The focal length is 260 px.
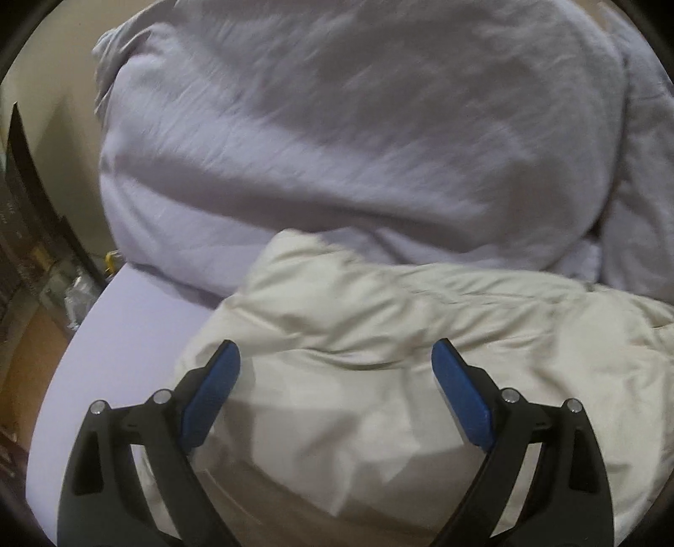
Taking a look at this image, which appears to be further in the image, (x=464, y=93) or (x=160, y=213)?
(x=160, y=213)

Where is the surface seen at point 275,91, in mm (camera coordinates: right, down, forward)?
(-29, -89, 100)

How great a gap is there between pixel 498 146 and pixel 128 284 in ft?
1.303

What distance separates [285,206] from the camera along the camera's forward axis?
13.1cm

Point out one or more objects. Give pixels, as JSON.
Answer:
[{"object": "cream padded garment", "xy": [379, 358]}]

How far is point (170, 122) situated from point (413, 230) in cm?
15.8

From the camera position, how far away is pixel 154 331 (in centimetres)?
21.1

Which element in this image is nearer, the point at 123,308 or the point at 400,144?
the point at 400,144

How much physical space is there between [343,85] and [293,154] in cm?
4.2

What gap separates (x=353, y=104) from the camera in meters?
0.097

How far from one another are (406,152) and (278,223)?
0.079 meters

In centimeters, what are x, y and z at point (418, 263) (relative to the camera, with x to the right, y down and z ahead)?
(4.6, -0.6, 13.8)

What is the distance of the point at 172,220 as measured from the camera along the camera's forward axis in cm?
14.9

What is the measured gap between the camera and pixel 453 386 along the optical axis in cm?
8.8

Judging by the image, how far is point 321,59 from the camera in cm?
8.4

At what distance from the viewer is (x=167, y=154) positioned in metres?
0.120

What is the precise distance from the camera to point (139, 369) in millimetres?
182

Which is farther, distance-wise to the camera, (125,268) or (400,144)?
(125,268)
